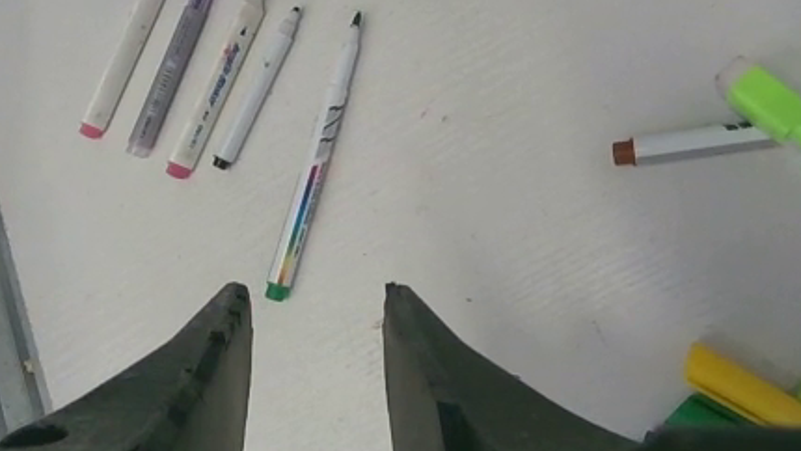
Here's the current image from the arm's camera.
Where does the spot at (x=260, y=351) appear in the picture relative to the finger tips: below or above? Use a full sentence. In the picture, the spot at (x=260, y=351) is below the finger tips.
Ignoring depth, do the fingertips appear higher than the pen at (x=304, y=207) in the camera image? No.
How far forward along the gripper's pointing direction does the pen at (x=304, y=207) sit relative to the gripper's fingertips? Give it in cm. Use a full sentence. The approach-axis offset between the TCP and the pen at (x=304, y=207) is 12.7 centimetres.
